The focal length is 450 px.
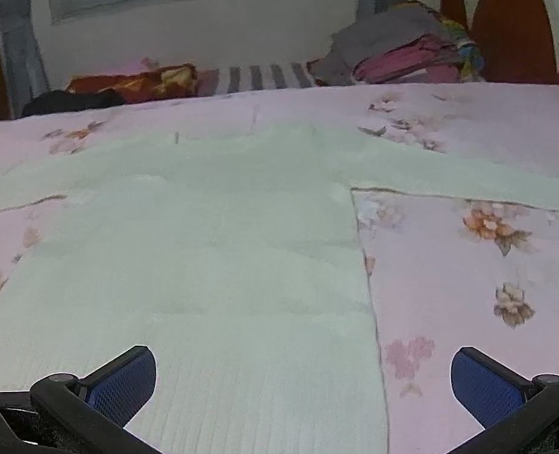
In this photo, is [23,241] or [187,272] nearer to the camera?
[187,272]

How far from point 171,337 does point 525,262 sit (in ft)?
1.16

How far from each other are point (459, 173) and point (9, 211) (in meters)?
0.63

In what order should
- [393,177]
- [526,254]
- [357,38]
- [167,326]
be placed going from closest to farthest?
[167,326] < [526,254] < [393,177] < [357,38]

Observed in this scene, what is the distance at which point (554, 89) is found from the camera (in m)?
0.92

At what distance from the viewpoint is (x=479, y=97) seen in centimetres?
85.4

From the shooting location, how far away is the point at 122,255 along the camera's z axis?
0.46 meters

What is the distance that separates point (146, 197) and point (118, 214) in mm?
46

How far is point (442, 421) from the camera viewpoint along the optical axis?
28.0 cm

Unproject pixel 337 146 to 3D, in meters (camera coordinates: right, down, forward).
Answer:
(0.086, -0.122, 0.665)

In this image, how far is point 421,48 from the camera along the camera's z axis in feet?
5.29

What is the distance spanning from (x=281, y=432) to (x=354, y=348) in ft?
0.31

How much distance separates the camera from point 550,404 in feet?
0.23

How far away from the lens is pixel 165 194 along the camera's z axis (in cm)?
56.3

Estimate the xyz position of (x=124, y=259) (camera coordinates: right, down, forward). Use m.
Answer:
(-0.163, 0.033, 0.450)

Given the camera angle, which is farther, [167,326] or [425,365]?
[167,326]

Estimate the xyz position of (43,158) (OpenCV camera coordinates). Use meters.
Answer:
(-0.406, -0.119, 0.690)

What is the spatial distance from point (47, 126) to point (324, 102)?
56.6cm

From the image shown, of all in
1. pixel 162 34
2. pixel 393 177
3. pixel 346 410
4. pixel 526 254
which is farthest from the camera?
pixel 162 34

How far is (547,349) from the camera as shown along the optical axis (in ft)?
1.05

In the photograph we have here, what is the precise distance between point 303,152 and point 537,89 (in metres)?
0.67

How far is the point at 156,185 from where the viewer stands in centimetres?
58.4

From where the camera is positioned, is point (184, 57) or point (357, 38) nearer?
point (357, 38)
